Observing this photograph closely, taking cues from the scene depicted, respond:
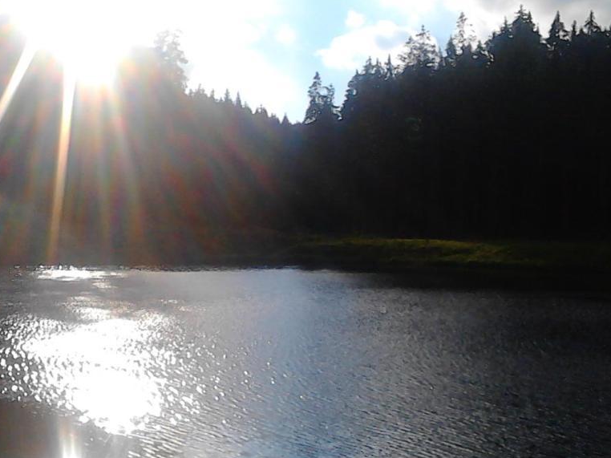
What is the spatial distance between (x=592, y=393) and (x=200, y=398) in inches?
433

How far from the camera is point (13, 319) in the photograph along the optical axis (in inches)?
1349

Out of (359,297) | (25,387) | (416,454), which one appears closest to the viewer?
(416,454)

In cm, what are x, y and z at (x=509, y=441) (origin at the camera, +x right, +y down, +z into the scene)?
(455, 475, 1796)

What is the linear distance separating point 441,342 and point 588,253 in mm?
39107

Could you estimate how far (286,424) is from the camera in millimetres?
19092

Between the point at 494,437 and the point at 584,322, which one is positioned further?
the point at 584,322

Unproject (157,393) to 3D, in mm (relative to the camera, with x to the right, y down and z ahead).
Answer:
(-4108, 4565, 21802)

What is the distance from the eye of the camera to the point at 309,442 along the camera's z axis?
17589 mm

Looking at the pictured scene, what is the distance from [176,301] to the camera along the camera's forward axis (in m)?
42.3

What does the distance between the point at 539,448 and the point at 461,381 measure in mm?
6394

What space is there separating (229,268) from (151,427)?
47.7 meters

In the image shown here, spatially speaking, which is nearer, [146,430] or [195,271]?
[146,430]

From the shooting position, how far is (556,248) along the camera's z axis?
227 ft

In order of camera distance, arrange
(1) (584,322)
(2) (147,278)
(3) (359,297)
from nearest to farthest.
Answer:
1. (1) (584,322)
2. (3) (359,297)
3. (2) (147,278)

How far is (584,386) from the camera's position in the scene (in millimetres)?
23736

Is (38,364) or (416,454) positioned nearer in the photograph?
(416,454)

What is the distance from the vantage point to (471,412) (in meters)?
20.3

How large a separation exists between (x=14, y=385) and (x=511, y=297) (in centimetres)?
3048

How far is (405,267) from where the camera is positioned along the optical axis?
6879 centimetres

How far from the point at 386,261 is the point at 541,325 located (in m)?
36.6

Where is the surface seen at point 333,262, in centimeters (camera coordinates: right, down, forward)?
(260, 315, 7443)

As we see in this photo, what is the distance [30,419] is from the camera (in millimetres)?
18917
